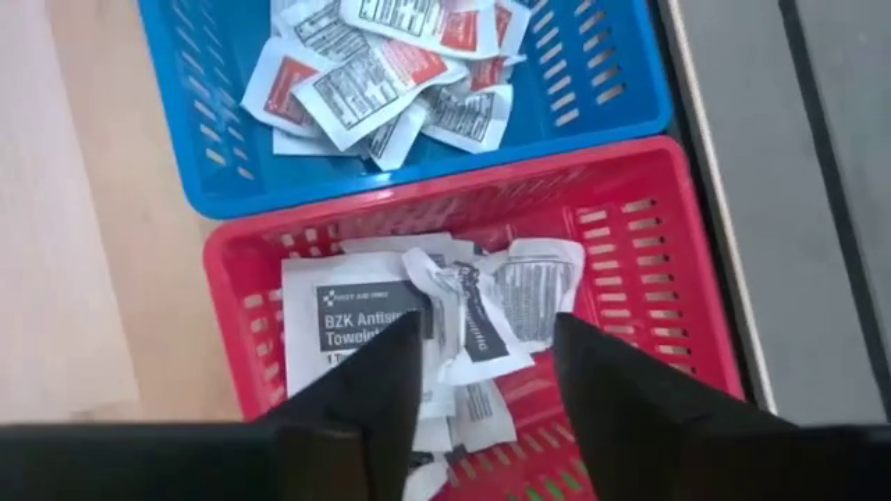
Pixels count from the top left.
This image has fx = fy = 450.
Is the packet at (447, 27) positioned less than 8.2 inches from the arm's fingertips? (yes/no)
yes
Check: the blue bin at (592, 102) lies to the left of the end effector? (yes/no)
no
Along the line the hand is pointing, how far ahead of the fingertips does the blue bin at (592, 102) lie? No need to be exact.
9 centimeters
